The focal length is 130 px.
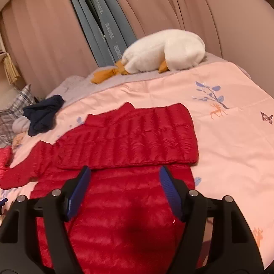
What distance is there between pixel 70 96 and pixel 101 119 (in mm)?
553

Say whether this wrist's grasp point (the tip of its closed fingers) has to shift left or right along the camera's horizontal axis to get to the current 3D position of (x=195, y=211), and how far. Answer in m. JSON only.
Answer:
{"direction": "right", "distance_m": 0.046}

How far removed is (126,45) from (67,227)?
132.4 centimetres

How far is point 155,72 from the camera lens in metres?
0.622

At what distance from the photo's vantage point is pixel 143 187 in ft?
0.688

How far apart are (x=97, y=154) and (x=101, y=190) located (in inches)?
3.65

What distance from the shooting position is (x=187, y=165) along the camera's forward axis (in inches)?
8.72

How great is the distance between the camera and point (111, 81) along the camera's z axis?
2.086ft

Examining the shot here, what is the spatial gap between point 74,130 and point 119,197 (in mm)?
320

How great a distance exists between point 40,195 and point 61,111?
1.729ft

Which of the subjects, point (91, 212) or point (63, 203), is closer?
point (63, 203)

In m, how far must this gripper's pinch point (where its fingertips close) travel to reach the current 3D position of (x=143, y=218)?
0.100

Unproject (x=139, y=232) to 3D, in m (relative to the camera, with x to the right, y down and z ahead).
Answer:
(0.007, 0.139, 0.151)

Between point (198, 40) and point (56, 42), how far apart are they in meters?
1.330

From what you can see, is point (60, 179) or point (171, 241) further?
point (60, 179)

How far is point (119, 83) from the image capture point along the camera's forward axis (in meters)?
0.567

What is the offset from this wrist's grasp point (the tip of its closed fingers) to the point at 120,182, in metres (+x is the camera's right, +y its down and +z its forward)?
(-0.019, 0.051, 0.099)

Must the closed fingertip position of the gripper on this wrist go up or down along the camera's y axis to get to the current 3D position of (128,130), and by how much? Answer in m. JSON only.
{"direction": "up", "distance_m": 0.049}

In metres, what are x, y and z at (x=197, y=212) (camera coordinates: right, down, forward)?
(0.037, 0.044, 0.061)

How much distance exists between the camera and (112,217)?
0.581 feet

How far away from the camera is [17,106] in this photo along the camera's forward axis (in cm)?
82.1

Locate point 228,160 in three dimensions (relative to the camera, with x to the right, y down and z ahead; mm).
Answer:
(183, 48, 209)

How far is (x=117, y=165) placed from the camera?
0.252m

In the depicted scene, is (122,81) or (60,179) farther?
(122,81)

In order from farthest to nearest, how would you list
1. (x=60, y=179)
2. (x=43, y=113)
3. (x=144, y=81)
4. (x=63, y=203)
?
(x=43, y=113)
(x=144, y=81)
(x=60, y=179)
(x=63, y=203)

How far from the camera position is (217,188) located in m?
0.182

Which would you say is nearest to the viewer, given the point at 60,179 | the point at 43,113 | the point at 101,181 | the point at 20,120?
the point at 101,181
